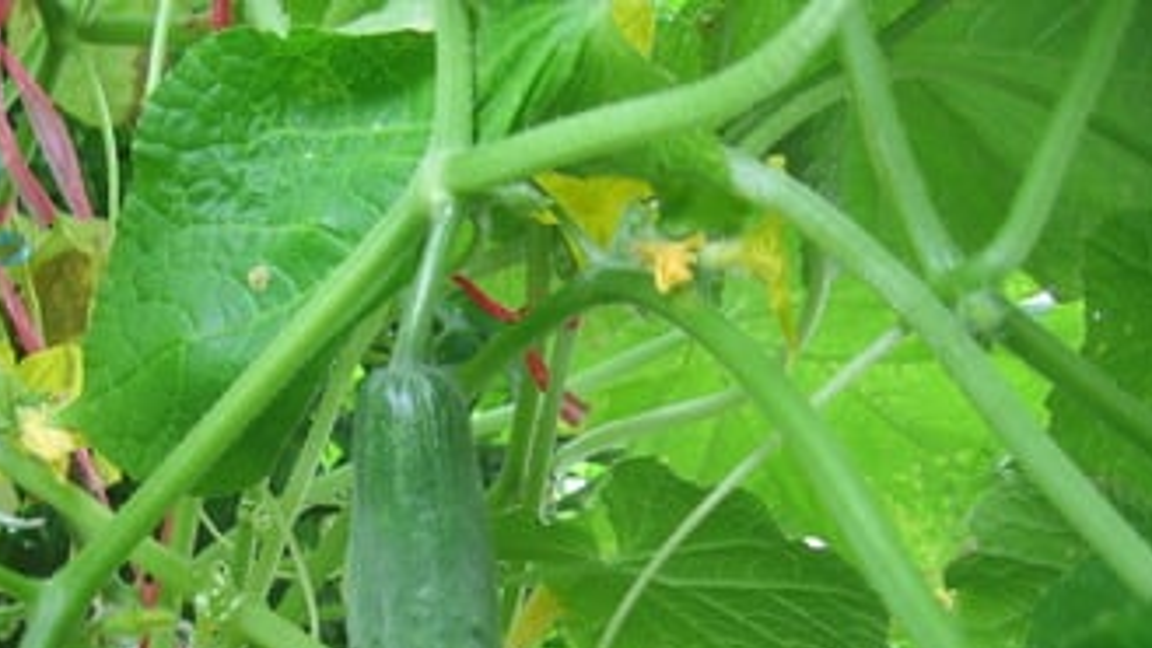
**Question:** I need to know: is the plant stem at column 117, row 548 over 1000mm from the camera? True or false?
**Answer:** False

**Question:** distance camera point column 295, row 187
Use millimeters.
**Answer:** Estimated at 825mm.

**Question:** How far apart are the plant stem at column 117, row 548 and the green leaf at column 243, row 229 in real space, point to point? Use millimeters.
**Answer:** Approximately 114mm.

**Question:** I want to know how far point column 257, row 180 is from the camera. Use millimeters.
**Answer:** 826mm, roughly.

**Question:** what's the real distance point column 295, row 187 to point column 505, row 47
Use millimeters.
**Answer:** I'd say 70mm.

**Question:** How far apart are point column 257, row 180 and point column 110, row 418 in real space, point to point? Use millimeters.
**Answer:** Looks like 72mm.

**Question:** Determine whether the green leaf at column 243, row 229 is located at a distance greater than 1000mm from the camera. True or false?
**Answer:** False

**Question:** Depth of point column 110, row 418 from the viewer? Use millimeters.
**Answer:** Roughly 827mm from the viewpoint.

